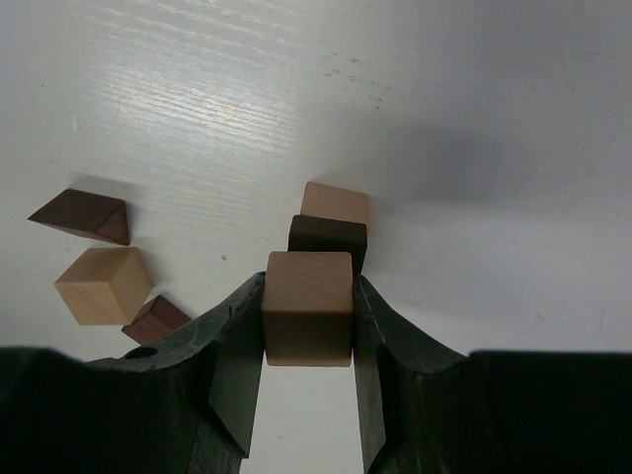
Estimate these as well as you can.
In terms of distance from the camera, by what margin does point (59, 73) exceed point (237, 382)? 6.5 cm
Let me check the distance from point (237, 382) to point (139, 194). 13.0 cm
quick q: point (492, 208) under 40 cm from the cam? Yes
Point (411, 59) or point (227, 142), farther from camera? Point (227, 142)
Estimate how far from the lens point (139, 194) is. 19.0 cm
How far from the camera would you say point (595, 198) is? 17.6 cm
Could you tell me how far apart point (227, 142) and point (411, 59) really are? 8.4 cm
